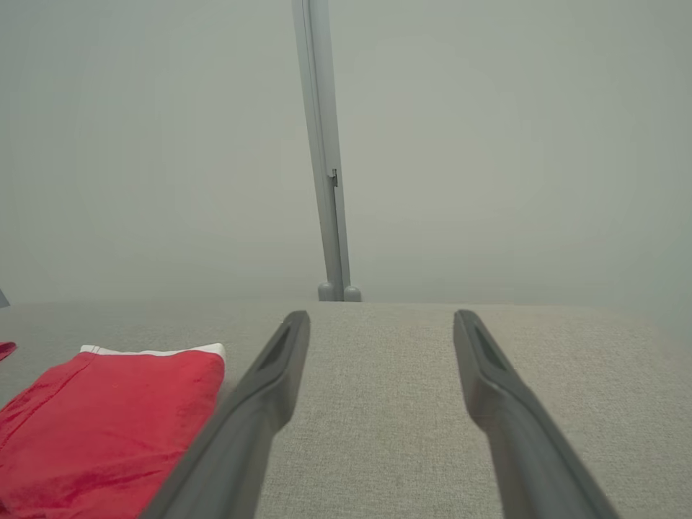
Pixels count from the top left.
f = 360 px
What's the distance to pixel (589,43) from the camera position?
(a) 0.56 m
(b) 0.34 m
(a)
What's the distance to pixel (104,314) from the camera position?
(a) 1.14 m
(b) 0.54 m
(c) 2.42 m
(b)
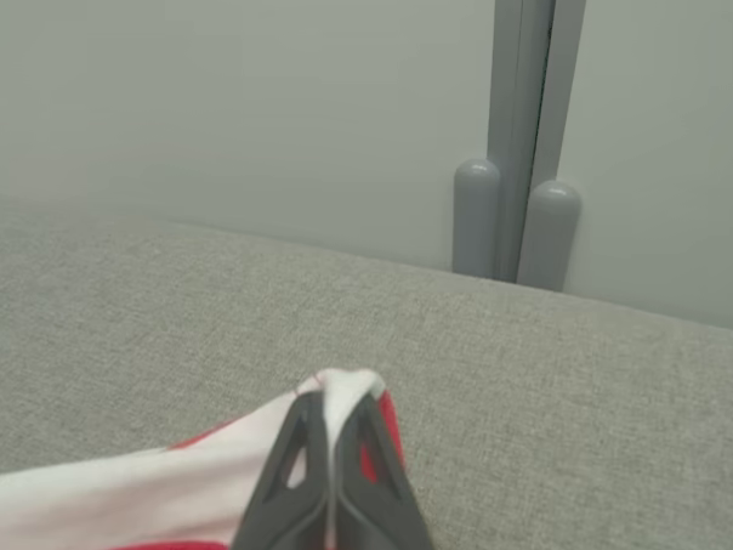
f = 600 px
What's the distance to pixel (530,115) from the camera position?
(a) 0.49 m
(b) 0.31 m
(a)
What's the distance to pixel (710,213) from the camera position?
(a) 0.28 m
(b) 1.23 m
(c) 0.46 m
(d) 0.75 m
(c)
